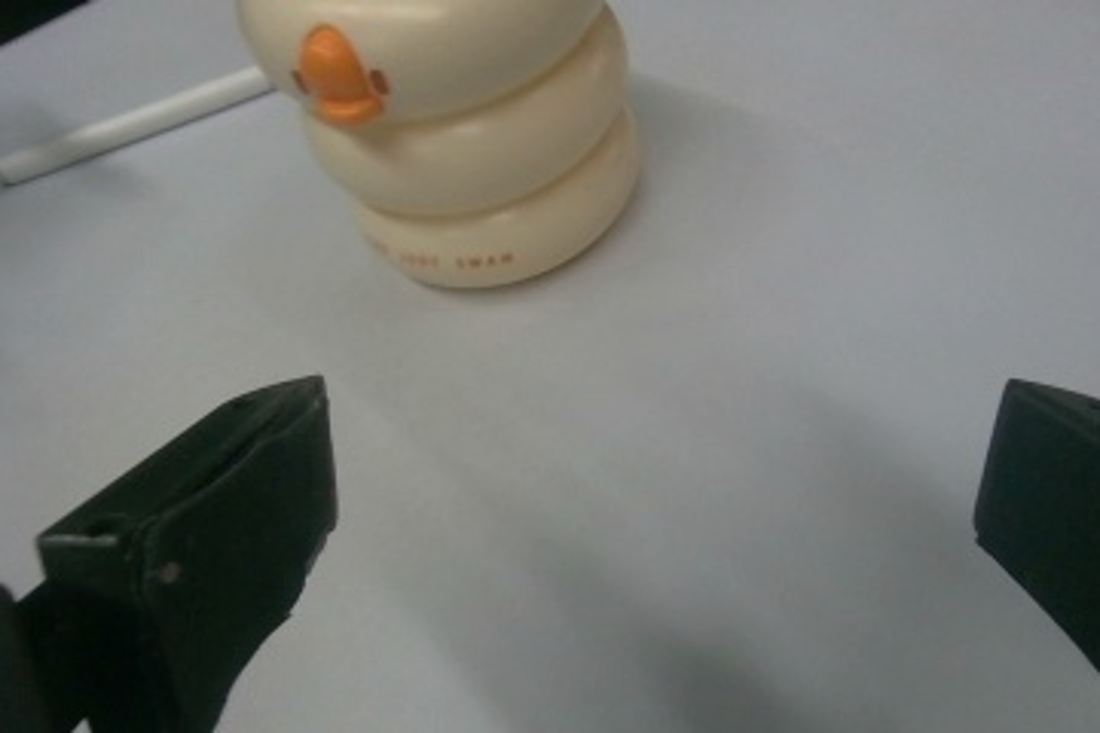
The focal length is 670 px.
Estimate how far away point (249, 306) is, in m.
0.241
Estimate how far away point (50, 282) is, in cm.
27.0
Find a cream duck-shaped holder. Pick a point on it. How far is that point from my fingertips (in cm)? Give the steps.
Where the fingertips would meet: at (637, 417), depth ~ 11.2 cm
Cream duck-shaped holder: at (462, 93), depth ~ 15.8 cm
Forward = object depth - fingertip depth = 15.8 - 11.2 = 4.6 cm
Right of the fingertips ~ -3.8 cm
Down from the fingertips ~ -7.4 cm
Distance = sqrt(forward**2 + right**2 + down**2) = sqrt(4.6**2 + (-3.8)**2 + (-7.4)**2) = 9.5 cm
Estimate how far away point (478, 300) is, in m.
0.222
